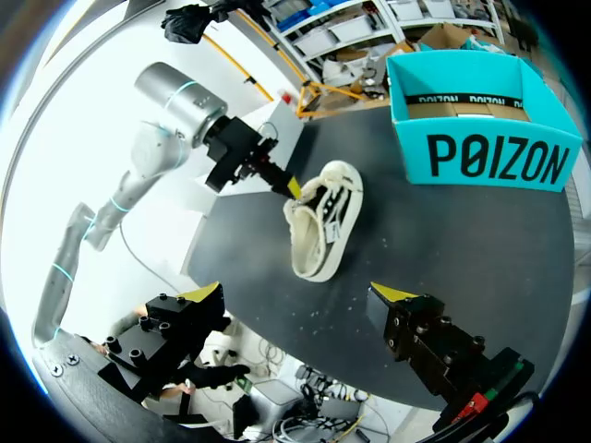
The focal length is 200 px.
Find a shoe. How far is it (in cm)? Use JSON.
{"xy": [320, 219], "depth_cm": 31.9}
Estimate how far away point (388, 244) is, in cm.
31.6
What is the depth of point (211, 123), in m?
0.252
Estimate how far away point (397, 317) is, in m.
0.072
